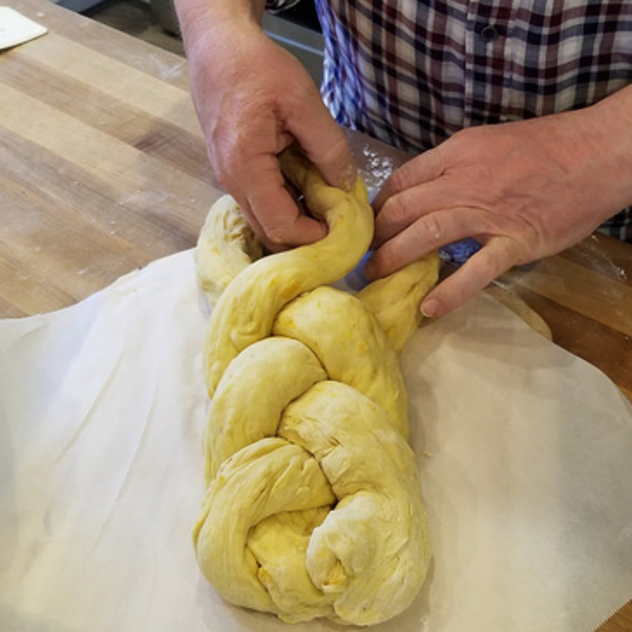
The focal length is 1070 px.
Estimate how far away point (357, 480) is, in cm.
58.8
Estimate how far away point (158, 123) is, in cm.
86.0
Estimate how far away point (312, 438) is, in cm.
59.5
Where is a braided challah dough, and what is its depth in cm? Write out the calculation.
Location: (309, 418)
Opposite edges: (291, 151), (319, 615)
Apparent span = sqrt((319 - 291)**2 + (615 - 151)**2) = 465 px
Physical span ~ 26.0 cm
Distance from the camera = focal length * physical span / apparent span = 1070 * 26.0 / 465 = 59.8 cm
